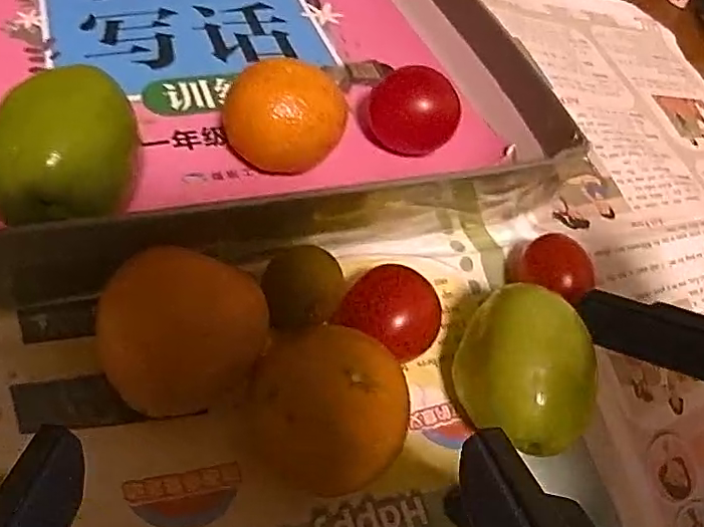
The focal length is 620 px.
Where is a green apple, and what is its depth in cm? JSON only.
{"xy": [525, 368], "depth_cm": 15.3}
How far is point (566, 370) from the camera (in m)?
0.154
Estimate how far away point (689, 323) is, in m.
0.150
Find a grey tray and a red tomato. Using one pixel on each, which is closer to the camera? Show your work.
Grey tray: at (210, 236), depth ≈ 16.2 cm
Red tomato: at (414, 110), depth ≈ 20.0 cm
Comparison: 16.2 < 20.0
Closer: grey tray
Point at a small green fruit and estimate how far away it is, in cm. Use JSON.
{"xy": [301, 284], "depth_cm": 17.1}
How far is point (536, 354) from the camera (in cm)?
15.4
